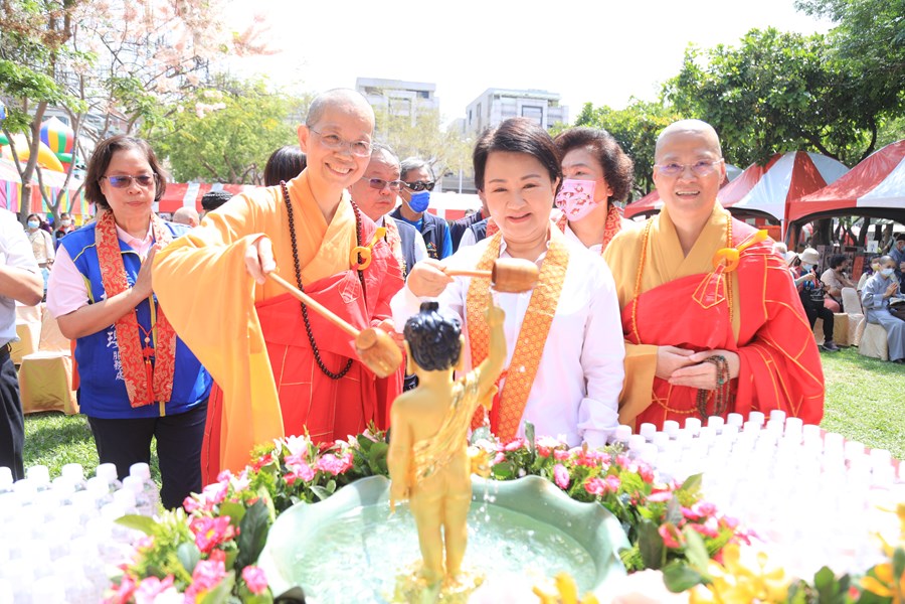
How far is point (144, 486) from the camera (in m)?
1.695
